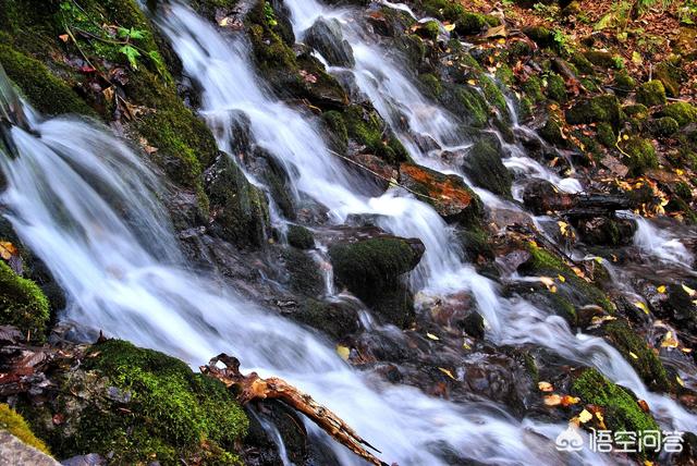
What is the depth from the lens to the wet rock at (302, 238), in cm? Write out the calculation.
Opposite edges: (286, 237), (313, 237)
Actual span parallel to the image plane ≈ 25.6 cm
Span in pixels = 313 − 286 = 27 px
Focal length ≈ 590 px
Distance from the camera = focal length × actual span / span in pixels = 590 × 25.6 / 27 = 559.4 cm
